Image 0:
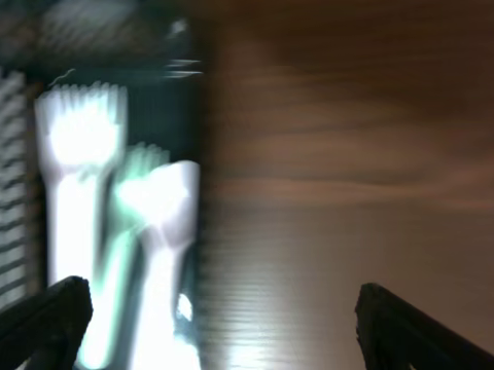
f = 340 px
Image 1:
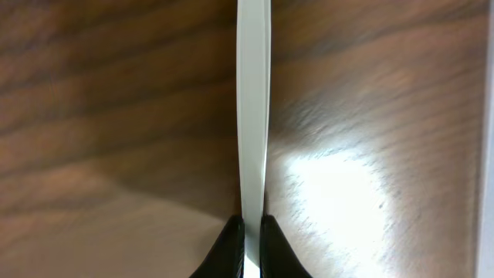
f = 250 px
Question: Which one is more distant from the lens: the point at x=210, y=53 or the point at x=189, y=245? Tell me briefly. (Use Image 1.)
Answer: The point at x=189, y=245 is more distant.

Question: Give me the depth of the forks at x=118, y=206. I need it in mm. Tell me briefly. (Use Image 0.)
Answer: 212 mm or so.

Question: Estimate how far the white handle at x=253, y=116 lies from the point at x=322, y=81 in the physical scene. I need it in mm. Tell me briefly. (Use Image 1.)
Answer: My estimate is 24 mm.

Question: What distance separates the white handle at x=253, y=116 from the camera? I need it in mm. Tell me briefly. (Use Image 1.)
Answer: About 81 mm from the camera.

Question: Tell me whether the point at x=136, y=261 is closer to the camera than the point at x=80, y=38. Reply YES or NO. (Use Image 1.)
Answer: NO

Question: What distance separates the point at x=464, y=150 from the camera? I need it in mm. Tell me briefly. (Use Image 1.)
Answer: The camera is 85 mm from the point at x=464, y=150.

